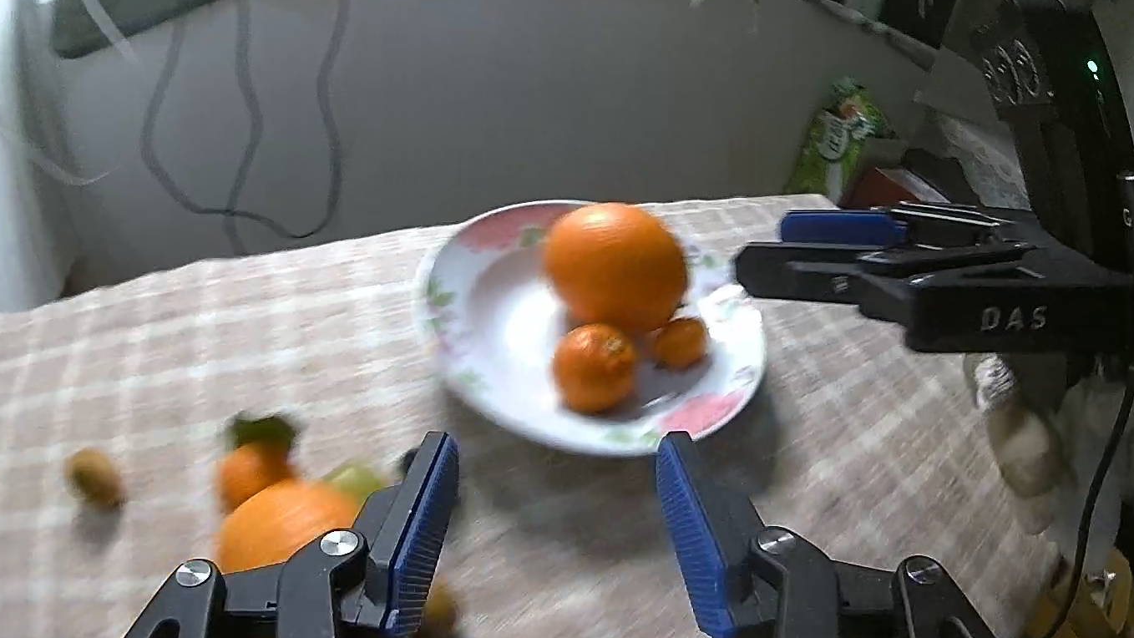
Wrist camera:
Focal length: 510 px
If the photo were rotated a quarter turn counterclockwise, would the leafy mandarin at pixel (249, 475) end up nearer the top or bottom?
Bottom.

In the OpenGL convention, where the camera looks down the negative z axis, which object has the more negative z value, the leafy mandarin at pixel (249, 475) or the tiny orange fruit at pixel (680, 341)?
The tiny orange fruit.

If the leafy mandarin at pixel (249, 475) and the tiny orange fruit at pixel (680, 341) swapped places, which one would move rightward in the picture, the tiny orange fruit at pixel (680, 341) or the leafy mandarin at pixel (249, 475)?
The leafy mandarin.

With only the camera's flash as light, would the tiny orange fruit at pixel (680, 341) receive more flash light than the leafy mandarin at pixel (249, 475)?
No.

